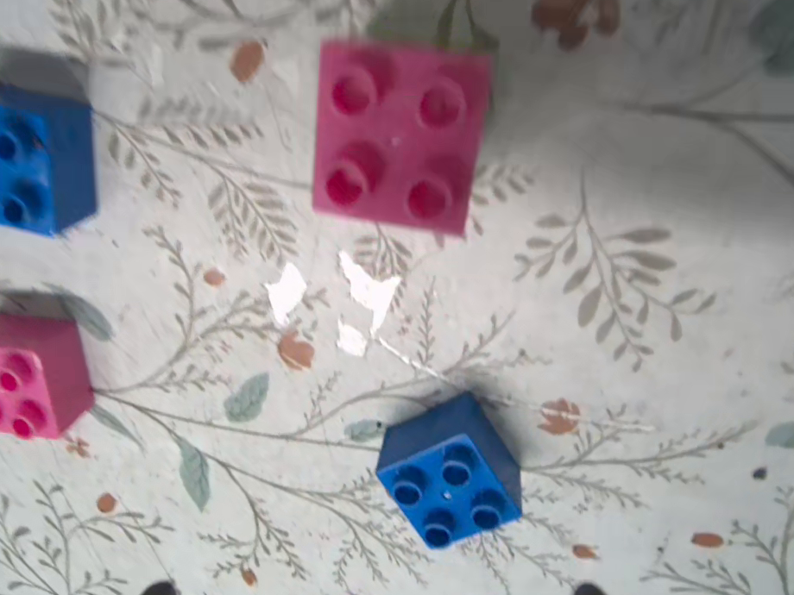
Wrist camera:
Would the pink square plastic brick at column 400, row 99 need a longer hook than the dark blue square lego brick at column 445, row 470 to pull it in to the camera? Return JSON.
Answer: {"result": "no"}
If both were identical tools, which would look smaller to this wrist camera, the dark blue square lego brick at column 445, row 470 or the pink square plastic brick at column 400, row 99? Return JSON.
Answer: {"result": "the dark blue square lego brick"}
